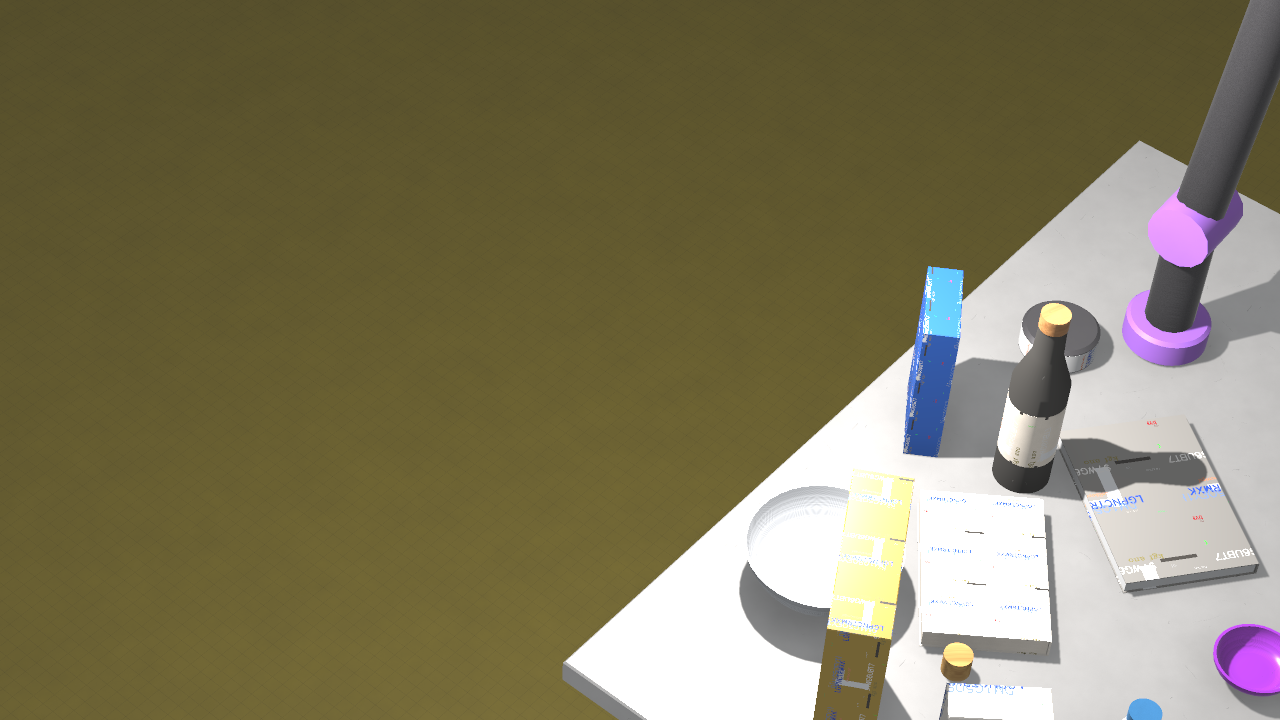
the book located at 983,573 camera distance (m): 2.51
measured depth of the cylinder located at 957,662 (m): 2.43
the box located at 933,361 depth value (m): 2.55
straight-line distance the box located at 933,361 to the cylinder located at 957,662 (m): 0.31
direct distance the point at 1006,513–the book located at 983,573 (m): 0.09
